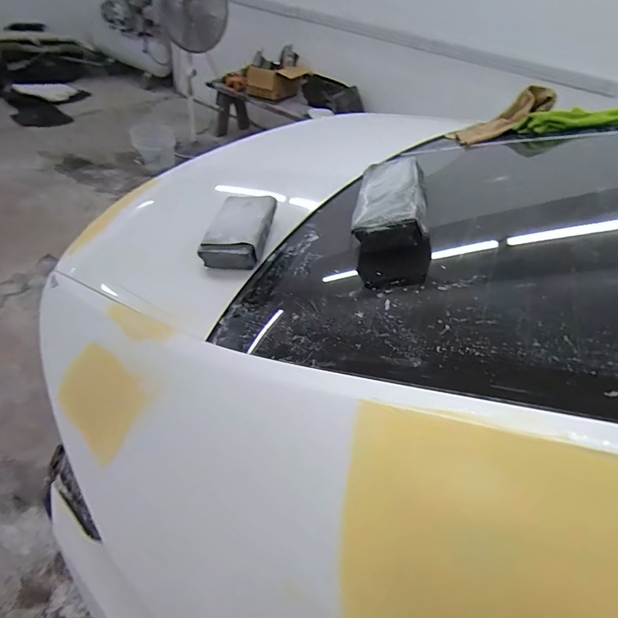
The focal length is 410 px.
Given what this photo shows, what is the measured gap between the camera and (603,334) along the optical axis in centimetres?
29.9

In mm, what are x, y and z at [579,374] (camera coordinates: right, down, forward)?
(183, 44, 279)

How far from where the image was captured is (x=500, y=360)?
0.306 meters

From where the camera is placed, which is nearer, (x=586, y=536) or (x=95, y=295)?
(x=586, y=536)

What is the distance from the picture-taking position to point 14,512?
138.1cm

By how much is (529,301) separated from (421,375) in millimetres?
117

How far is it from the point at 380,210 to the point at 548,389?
11.25 inches

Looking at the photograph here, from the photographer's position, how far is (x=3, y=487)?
151.1 centimetres

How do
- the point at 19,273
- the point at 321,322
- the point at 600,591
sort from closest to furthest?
the point at 600,591, the point at 321,322, the point at 19,273

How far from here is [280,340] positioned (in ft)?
1.334

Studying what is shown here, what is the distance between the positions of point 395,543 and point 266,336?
0.704ft

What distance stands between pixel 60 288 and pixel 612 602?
0.656 metres

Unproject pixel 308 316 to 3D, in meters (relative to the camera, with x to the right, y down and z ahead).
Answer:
(-0.001, 0.008, 0.426)

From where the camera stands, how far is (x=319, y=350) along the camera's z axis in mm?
377

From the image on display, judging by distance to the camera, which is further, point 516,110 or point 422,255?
point 516,110

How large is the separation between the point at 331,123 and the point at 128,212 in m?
1.282

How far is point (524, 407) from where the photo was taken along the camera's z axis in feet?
0.888

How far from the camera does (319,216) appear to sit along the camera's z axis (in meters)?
0.669

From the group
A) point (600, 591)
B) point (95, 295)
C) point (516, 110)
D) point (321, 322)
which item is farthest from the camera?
point (516, 110)

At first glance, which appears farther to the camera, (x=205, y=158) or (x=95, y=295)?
(x=205, y=158)

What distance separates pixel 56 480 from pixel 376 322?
51.1 centimetres

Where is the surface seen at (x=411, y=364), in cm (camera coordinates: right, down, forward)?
(8.2, 4.5, 33.1)

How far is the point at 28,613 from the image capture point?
47.06 inches
